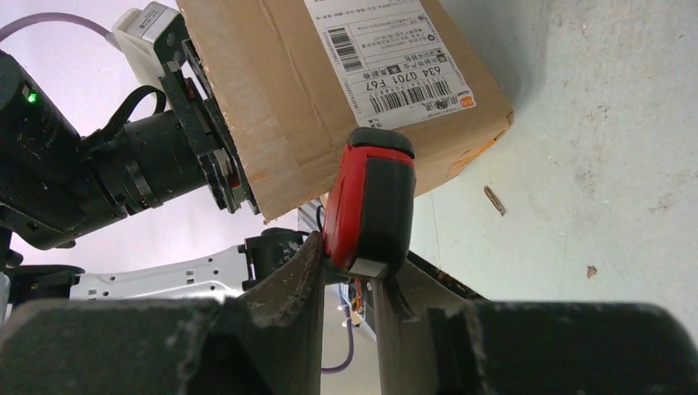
In terms of distance to the camera, between the point at (576, 252) and the point at (314, 73) the larger belongs to the point at (576, 252).
The z-distance from the camera to the point at (583, 114) is 19.7 centimeters.
Looking at the point at (163, 169) and the point at (81, 81), the camera sits closer to the point at (163, 169).
The point at (45, 237) has a depth from the camera of 20.3 centimeters.
The camera's distance to the point at (362, 183) comes out to 9.2 centimeters.
Measured point to point, the point at (576, 252) and the point at (45, 237) are 31.0 centimeters apart.
